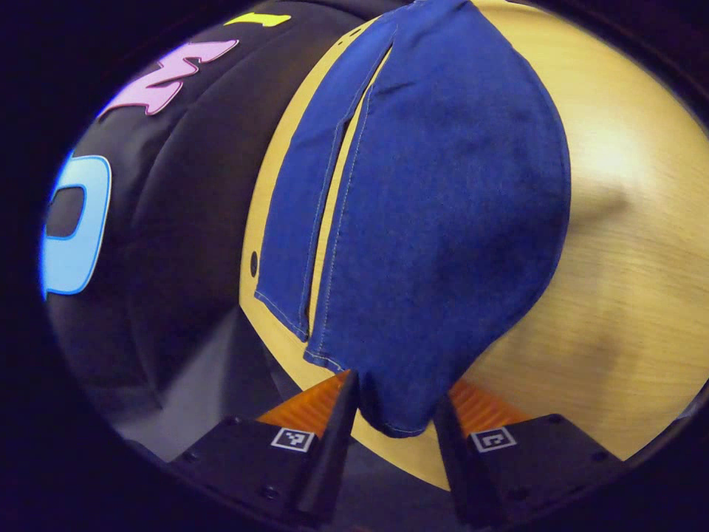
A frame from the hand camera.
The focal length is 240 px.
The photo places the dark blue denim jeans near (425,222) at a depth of 0.143 m.
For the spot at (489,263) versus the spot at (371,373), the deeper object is the spot at (371,373).
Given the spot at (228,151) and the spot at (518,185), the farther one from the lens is the spot at (228,151).
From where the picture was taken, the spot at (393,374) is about 0.153 m away.
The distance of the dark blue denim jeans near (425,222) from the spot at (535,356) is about 0.114 m.
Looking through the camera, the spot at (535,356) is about 0.089 m away.
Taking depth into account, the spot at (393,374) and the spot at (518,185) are 0.160 m apart.
